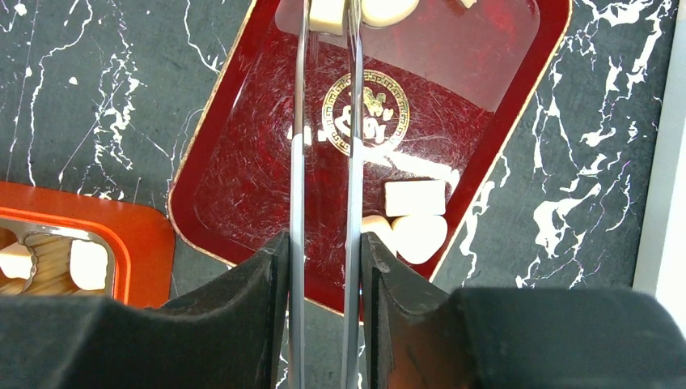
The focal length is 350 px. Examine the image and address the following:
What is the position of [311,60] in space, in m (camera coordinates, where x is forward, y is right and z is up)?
(0.216, -0.020, 0.085)

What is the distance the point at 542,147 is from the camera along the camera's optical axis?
0.755 feet

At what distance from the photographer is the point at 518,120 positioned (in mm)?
206

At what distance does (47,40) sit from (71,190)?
0.092m

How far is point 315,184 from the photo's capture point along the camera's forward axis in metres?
0.227

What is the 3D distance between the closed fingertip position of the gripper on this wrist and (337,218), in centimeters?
8.2

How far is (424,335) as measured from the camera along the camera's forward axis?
0.153 feet

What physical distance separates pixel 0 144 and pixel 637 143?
414 mm

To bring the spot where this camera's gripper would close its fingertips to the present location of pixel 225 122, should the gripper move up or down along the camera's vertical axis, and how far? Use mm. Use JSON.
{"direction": "up", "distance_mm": 65}

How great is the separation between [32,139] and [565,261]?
36.1cm

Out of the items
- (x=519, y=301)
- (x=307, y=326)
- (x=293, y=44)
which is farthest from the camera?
(x=307, y=326)

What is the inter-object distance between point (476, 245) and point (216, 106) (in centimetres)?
18.9

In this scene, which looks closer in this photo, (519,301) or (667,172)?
(519,301)

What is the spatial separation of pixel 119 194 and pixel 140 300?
74 millimetres

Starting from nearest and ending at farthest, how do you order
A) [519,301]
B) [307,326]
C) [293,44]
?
[519,301] → [293,44] → [307,326]

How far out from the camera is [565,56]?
0.222 meters

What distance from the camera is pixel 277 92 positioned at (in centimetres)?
21.8

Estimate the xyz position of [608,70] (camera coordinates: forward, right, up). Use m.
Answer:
(0.225, 0.172, 0.082)

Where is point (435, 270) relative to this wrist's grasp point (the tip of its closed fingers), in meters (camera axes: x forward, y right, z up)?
(0.068, 0.065, -0.027)

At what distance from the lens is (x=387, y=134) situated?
224 millimetres

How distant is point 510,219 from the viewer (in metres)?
0.236

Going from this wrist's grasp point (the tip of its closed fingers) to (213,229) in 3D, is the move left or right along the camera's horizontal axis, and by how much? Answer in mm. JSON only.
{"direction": "left", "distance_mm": 77}

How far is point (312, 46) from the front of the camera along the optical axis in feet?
0.704

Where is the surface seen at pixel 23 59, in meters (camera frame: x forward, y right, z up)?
(0.214, -0.197, 0.085)

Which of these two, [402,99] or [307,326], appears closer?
[402,99]

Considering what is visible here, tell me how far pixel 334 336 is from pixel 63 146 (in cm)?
21.7

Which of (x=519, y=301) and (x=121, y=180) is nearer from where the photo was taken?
(x=519, y=301)
